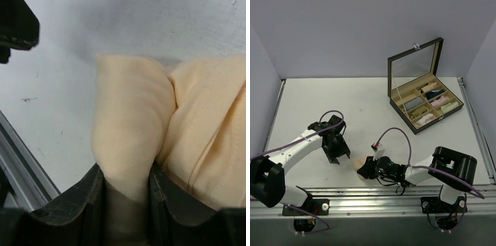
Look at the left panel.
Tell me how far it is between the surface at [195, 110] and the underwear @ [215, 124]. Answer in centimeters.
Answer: 1.3 cm
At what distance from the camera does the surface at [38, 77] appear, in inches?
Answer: 10.0 in
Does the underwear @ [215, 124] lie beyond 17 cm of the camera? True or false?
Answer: False
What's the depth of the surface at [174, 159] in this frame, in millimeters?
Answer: 126 mm
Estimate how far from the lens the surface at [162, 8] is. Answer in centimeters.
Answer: 16.1 cm
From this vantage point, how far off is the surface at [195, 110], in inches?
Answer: 4.9 in
